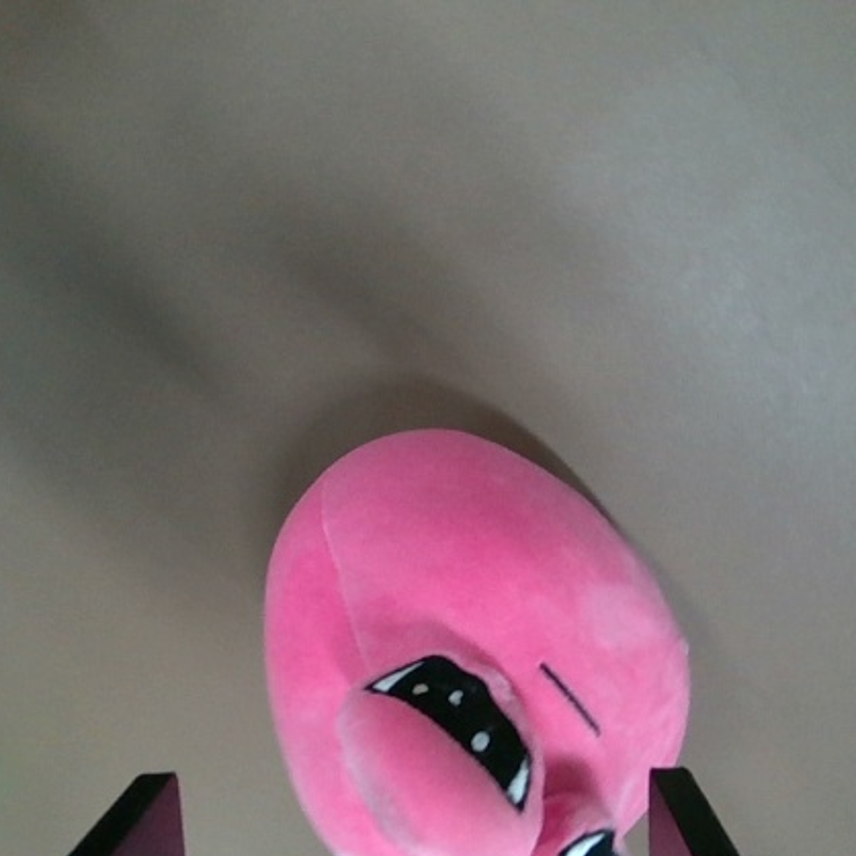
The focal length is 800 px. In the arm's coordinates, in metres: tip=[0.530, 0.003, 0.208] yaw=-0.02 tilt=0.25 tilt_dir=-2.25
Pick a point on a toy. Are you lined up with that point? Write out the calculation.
Toy: at (478, 676)
Where the gripper would land: (474, 600)
Offset right in the picture: about 0.004 m
Offset up in the picture: about -0.015 m
Picture right, in the arm's axes = (cos(yaw), sin(yaw)) = (cos(-0.02), sin(-0.02)) = (1.000, -0.020)
Picture up, in the arm's axes = (-sin(yaw), cos(yaw)) = (0.020, 1.000)
Move = offset right * picture right + offset up * picture up = 0.004 * (1.000, -0.020) + (-0.015) * (0.020, 1.000) = (0.004, -0.015) m
New position = tip + move = (0.530, 0.003) + (0.004, -0.015) = (0.534, -0.012) m
Distance to move = sqrt(0.004^2 + (-0.015)^2) = 0.016 m
Lined up (within 0.02 m)? 0.016 < 0.02, so yes
